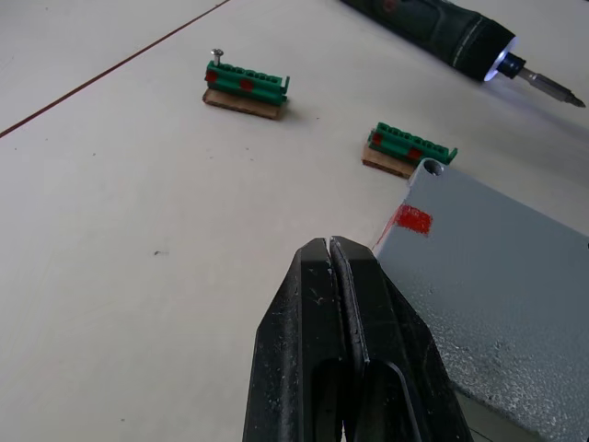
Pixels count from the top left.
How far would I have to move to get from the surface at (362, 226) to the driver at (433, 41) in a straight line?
Looks like 20.2 centimeters.

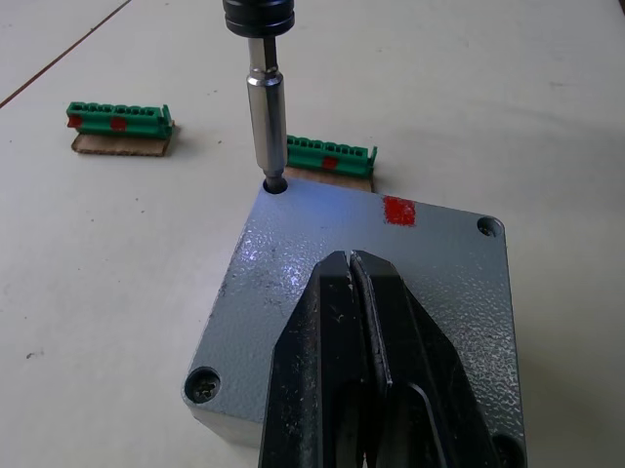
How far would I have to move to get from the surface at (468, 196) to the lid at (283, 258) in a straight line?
Looks like 12.9 centimeters.

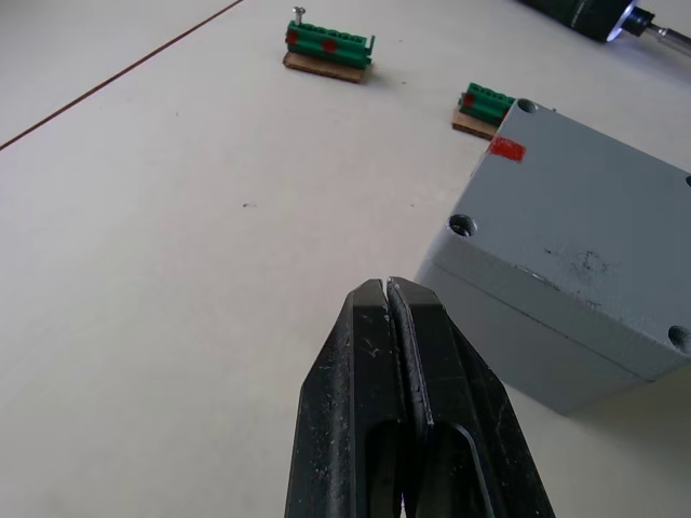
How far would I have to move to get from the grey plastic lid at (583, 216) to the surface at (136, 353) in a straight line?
Looks like 14.7 centimeters.

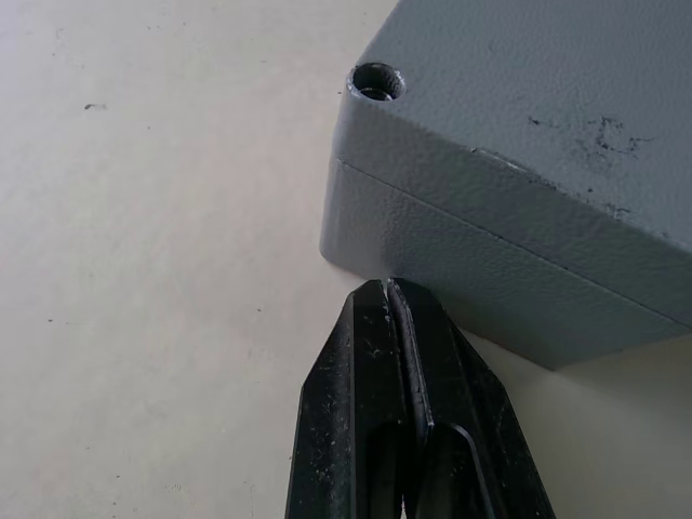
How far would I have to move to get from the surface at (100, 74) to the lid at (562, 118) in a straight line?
Looks like 13.0 centimeters.

